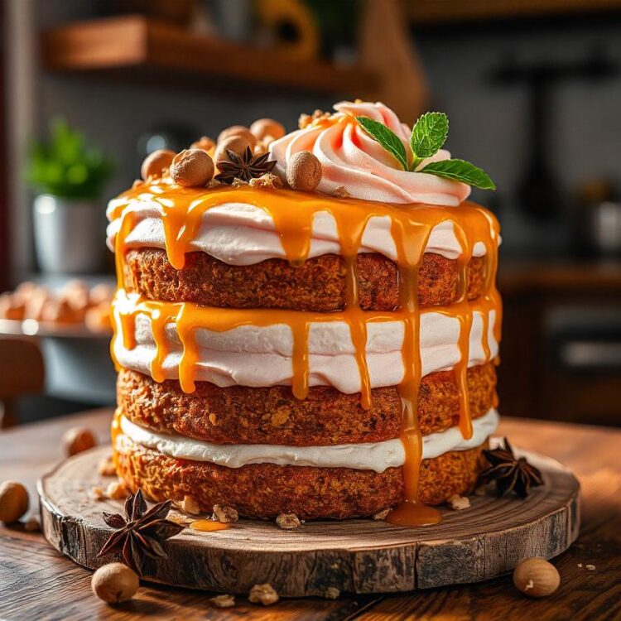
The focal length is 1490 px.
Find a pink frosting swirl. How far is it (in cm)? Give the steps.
Position in the image: (366, 159)
Opposite edges: (286, 134), (467, 197)
Size in the image = √((467 − 286)² + (197 − 134)²) = 192 px
Real size ≈ 8.3 cm
Distance from the camera = focal length × real size / size in the image = 1490 × 8.3 / 192 = 64.4 cm
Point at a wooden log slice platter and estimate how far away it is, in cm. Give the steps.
Position in the image: (324, 542)
Opposite edges: (47, 538), (573, 538)
Size in the image = 573 − 47 = 526 px
Real size ≈ 21.1 cm
Distance from the camera = focal length × real size / size in the image = 1490 × 21.1 / 526 = 59.8 cm
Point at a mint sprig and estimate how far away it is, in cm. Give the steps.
Position in the image: (427, 148)
Opposite edges: (356, 117), (495, 186)
Size in the image = √((495 − 356)² + (186 − 117)²) = 155 px
Real size ≈ 6.7 cm
Distance from the camera = focal length × real size / size in the image = 1490 × 6.7 / 155 = 64.4 cm
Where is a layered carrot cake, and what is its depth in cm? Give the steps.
Position in the image: (306, 320)
Opposite edges: (253, 516), (366, 105)
Size in the image = √((366 − 253)² + (516 − 105)²) = 426 px
Real size ≈ 17.9 cm
Distance from the camera = focal length × real size / size in the image = 1490 × 17.9 / 426 = 62.6 cm
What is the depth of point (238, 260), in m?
0.61
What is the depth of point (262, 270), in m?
0.61
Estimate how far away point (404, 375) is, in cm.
62.9
